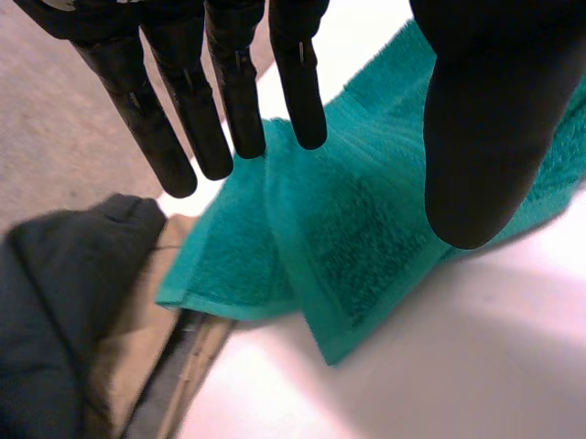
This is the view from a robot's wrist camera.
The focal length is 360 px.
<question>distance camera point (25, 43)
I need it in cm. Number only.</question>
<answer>49.2</answer>
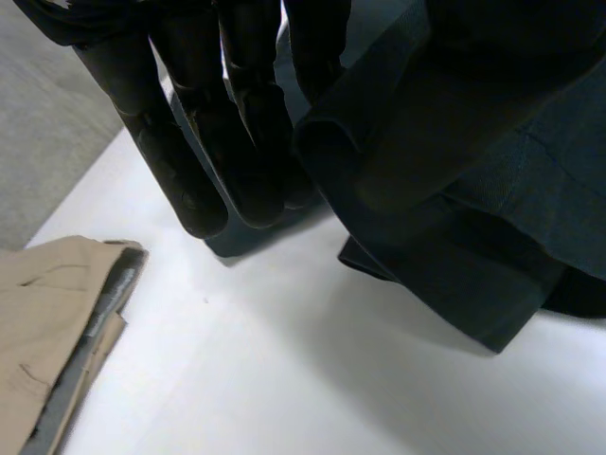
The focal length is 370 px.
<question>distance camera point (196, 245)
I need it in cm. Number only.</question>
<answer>34.2</answer>
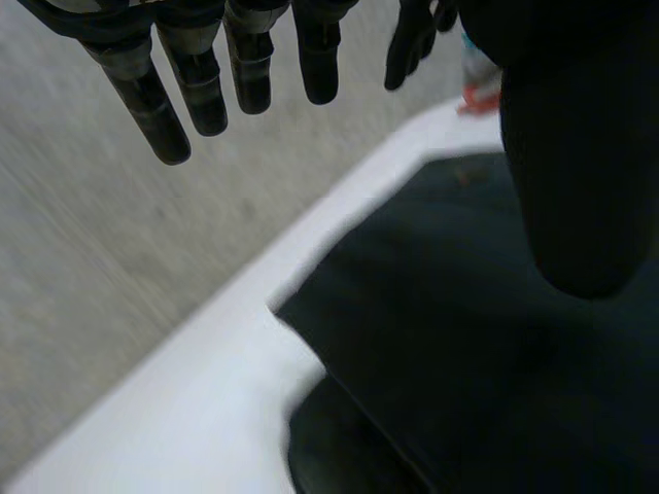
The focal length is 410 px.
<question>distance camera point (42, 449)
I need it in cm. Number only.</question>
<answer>50.9</answer>
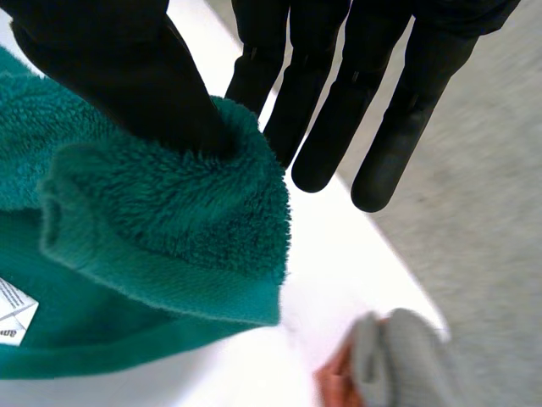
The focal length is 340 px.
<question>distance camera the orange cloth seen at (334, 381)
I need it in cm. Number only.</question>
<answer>32.5</answer>
